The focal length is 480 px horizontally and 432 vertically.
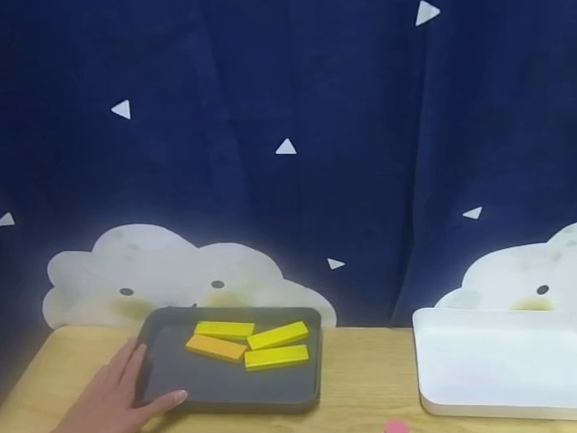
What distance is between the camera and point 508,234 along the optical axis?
616mm

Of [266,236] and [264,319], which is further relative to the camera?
[264,319]

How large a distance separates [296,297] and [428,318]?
201mm

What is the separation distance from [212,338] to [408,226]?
341 mm

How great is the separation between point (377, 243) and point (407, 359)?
0.634 ft

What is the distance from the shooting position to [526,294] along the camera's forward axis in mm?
657

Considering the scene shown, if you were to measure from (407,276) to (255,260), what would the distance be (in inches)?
8.37

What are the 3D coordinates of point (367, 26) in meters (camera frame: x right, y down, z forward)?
(0.076, -0.199, 0.471)

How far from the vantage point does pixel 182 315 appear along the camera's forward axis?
0.755 metres

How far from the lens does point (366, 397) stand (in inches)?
23.81

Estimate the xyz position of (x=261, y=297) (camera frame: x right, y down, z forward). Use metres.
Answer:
(-0.041, 0.137, 0.719)

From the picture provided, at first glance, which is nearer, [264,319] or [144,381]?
[144,381]

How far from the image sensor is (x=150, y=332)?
742 mm

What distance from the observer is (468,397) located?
582 millimetres

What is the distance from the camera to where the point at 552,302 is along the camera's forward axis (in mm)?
655

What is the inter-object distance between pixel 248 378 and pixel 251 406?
48 mm

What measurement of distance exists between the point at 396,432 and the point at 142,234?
1.390 feet

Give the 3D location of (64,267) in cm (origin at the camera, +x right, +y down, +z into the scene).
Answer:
(-32.1, 8.4, 71.4)

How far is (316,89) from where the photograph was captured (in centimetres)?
51.8

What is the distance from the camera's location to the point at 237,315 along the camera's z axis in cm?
74.7
